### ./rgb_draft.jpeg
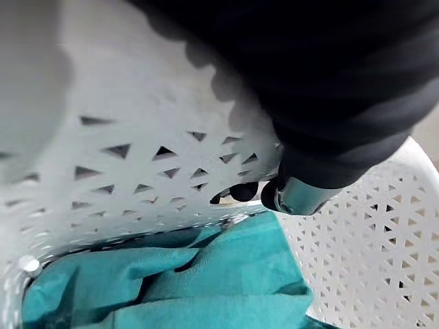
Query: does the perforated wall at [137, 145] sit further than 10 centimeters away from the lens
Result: No
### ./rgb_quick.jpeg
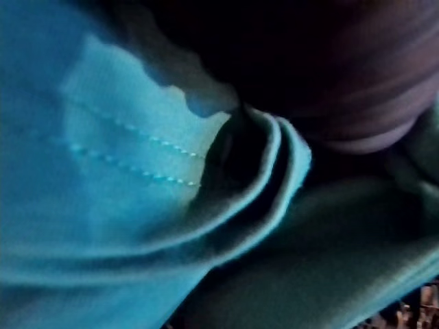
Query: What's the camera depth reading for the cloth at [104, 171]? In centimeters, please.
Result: 5 centimeters
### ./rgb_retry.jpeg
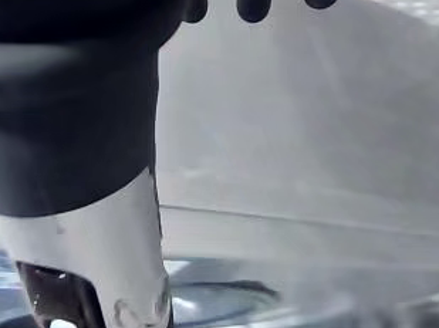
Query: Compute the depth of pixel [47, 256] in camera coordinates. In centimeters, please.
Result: 10 centimeters
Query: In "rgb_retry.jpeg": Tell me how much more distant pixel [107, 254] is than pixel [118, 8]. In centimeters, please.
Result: 4 centimeters
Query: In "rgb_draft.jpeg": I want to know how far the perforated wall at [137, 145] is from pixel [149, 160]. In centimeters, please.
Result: 1 centimeter
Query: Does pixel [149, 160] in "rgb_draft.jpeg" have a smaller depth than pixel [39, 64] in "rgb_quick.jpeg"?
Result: No
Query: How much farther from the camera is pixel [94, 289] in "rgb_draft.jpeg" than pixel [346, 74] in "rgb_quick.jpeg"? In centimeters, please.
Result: 5 centimeters
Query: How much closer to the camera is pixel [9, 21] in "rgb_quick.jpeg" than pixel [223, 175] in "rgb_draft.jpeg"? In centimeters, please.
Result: 5 centimeters
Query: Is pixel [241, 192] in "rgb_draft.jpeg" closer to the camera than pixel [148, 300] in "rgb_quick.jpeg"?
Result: No
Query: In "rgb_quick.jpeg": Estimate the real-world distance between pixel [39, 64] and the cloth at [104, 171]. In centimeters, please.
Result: 3 centimeters
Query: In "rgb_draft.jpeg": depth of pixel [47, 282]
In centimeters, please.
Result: 12 centimeters
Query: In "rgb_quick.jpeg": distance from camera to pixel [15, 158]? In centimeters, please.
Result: 4 centimeters
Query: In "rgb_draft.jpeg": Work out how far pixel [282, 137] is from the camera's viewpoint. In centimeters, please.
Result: 7 centimeters
